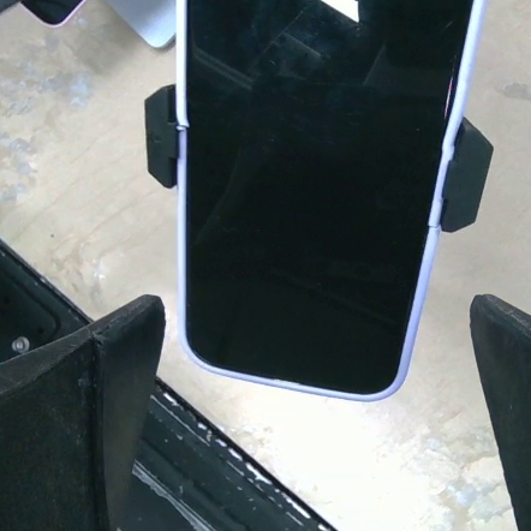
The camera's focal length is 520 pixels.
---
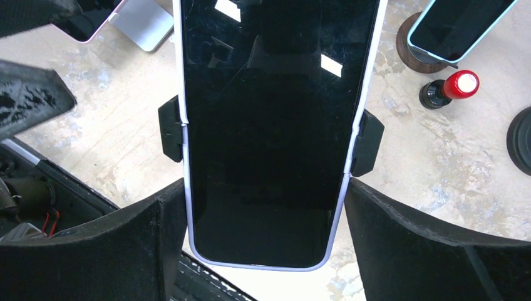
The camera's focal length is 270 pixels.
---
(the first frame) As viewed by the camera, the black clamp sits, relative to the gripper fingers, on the right.
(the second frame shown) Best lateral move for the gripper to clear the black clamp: right.
